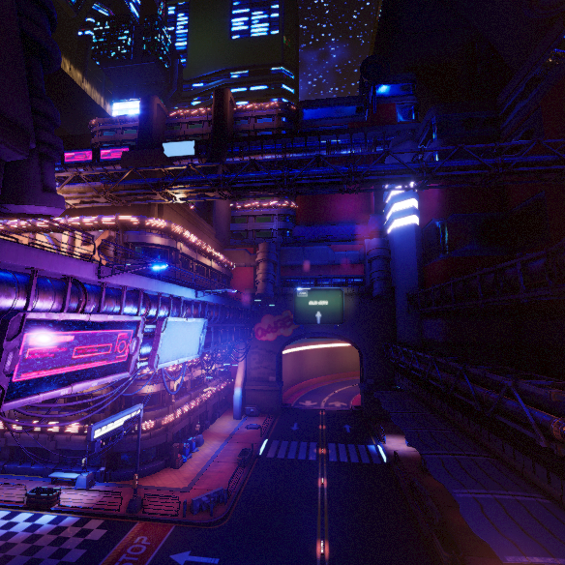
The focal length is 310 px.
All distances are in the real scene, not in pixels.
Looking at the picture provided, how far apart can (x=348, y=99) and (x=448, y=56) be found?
26.4m

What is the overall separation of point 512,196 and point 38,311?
4422 cm

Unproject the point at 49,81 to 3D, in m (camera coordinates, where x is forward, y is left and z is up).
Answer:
(76.85, 58.46, 50.49)

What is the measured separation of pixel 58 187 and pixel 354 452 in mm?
37599

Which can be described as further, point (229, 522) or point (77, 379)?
point (229, 522)

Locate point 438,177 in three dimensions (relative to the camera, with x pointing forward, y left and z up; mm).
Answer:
(23450, -11829, 7976)

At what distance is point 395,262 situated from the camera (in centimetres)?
4589

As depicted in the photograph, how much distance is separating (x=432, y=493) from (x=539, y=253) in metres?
19.8

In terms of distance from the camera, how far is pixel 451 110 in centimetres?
3923

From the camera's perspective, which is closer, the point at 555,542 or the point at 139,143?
the point at 555,542

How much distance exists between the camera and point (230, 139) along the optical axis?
188 feet

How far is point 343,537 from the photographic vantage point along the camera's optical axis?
19804 mm

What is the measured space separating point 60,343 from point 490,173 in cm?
2794

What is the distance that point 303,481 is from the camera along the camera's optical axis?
87.8 feet

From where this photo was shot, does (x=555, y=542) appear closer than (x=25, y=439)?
Yes

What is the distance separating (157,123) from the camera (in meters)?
62.7

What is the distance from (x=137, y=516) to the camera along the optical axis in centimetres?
2154

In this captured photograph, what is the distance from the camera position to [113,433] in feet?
64.7

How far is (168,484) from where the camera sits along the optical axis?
2579 centimetres

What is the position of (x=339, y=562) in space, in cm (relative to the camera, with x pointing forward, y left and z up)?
(1773, -320, -1586)

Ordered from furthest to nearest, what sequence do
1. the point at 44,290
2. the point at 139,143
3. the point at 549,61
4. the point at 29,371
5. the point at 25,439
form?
the point at 139,143 → the point at 549,61 → the point at 25,439 → the point at 44,290 → the point at 29,371

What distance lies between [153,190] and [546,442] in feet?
90.3

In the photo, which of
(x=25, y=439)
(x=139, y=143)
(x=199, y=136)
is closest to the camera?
(x=25, y=439)
